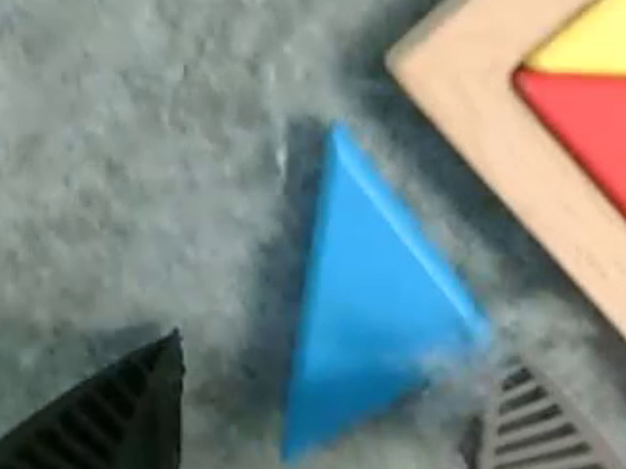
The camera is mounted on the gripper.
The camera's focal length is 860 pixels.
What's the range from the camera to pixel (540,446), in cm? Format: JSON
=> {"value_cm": 9.9}
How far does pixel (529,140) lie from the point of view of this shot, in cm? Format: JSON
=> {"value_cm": 10.3}
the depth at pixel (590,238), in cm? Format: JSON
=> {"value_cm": 10.8}
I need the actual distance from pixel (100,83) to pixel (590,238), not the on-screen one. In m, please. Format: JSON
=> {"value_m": 0.063}
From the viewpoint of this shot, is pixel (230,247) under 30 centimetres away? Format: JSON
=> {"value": true}
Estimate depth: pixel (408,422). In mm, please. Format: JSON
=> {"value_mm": 130}
